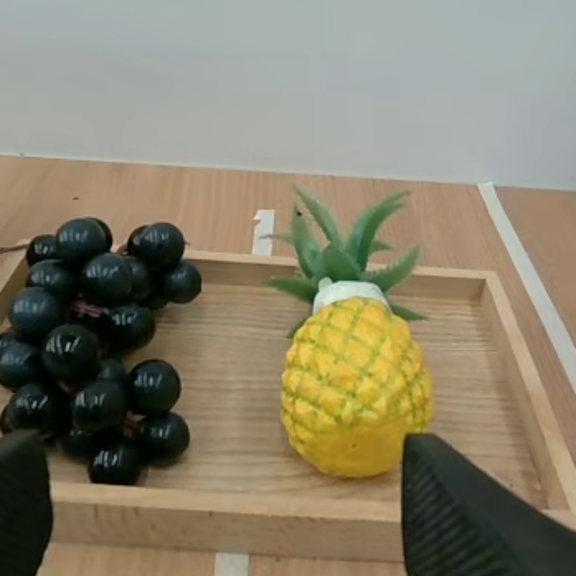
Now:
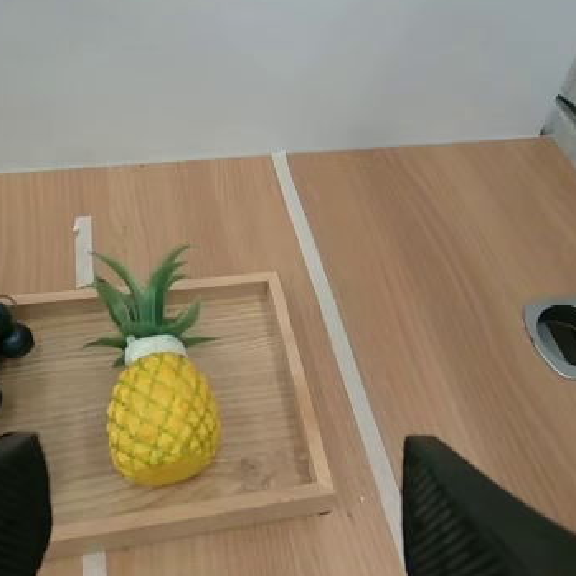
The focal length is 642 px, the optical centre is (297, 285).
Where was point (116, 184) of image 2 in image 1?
[304, 188]
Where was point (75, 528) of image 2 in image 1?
[216, 501]
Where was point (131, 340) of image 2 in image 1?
[324, 284]
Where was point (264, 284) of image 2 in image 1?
[480, 283]
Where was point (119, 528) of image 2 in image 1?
[279, 514]
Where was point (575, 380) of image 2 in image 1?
out of view
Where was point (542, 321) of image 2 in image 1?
out of view
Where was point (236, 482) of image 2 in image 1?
hidden
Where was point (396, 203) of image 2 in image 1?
out of view
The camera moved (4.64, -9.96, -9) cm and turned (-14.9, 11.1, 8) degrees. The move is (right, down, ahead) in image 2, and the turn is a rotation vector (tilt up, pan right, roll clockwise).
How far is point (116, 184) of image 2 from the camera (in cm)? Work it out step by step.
Match in image 1: (304, 188)
Lens distortion: small
Corrected for the turn = (304, 188) rotated by (14.9, -11.1, -8) degrees = (146, 11)
Parallax in y = 11 − 184 = -173 px
Pixels from centre = 11 − 285 = -274 px
Depth = (focal length × move down − pixels from centre × move ahead) ÷ parallax = (642 × (-9.96) − (-274) × (-9)) ÷ (-173) = (-6394.32 − 2466) ÷ (-173) = -8860.32 ÷ (-173) = 51.2 cm
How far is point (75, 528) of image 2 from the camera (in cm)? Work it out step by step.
Match in image 1: (216, 501)
Lens distortion: small
Corrected for the turn = (216, 501) rotated by (14.9, -11.1, -8) degrees = (112, 349)
Parallax in y = 349 − 528 = -179 px
Pixels from centre = 349 − 285 = 64 px
Depth = (focal length × move down − pixels from centre × move ahead) ÷ parallax = (642 × (-9.96) − 64 × (-9)) ÷ (-179) = (-6394.32 − (-576)) ÷ (-179) = -5818.32 ÷ (-179) = 32.5 cm
